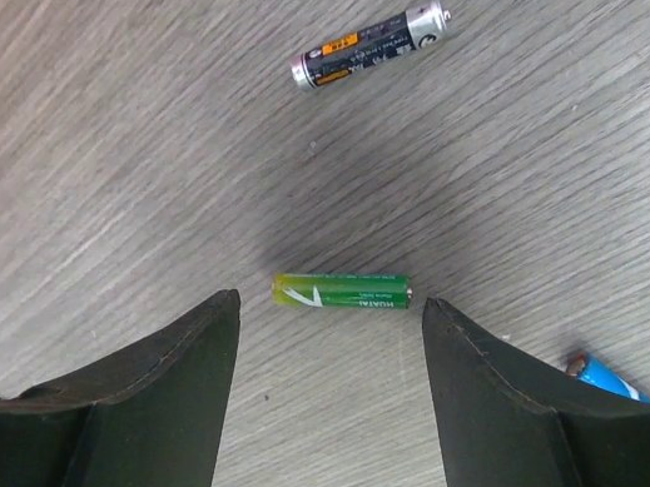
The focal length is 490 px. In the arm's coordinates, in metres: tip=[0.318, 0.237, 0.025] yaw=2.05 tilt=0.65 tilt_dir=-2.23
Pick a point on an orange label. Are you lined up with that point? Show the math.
Orange label: pixel (350, 40)
Spot straight below the gripper: (330, 308)
Error right in the picture ≈ 0.006 m
Error up in the picture ≈ 0.076 m
Picture right, in the arm's axes = (cos(yaw), sin(yaw)) = (cos(2.05), sin(2.05)) = (-0.461, 0.887)
Picture up, in the arm's axes = (-sin(yaw), cos(yaw)) = (-0.887, -0.461)
Move = error right · picture right + error up · picture up = 0.006 · (-0.461, 0.887) + 0.076 · (-0.887, -0.461) = (-0.070, -0.030) m
New position = tip + move = (0.318, 0.237) + (-0.070, -0.030) = (0.248, 0.207) m
Length of the move = √((-0.070)² + (-0.030)²) = 0.076 m
Lined up (within 0.02 m)? 0.076 ≥ 0.02, so no
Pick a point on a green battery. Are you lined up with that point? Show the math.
Green battery: pixel (293, 288)
Spot straight below the gripper: (330, 308)
Error right in the picture ≈ -0.012 m
Error up in the picture ≈ 0.004 m
Picture right, in the arm's axes = (cos(yaw), sin(yaw)) = (cos(2.05), sin(2.05)) = (-0.461, 0.887)
Picture up, in the arm's axes = (-sin(yaw), cos(yaw)) = (-0.887, -0.461)
Move = error right · picture right + error up · picture up = -0.012 · (-0.461, 0.887) + 0.004 · (-0.887, -0.461) = (0.002, -0.012) m
New position = tip + move = (0.318, 0.237) + (0.002, -0.012) = (0.320, 0.225) m
Length of the move = √(0.002² + (-0.012)²) = 0.012 m
Lined up (within 0.02 m)? 0.012 < 0.02, so yes
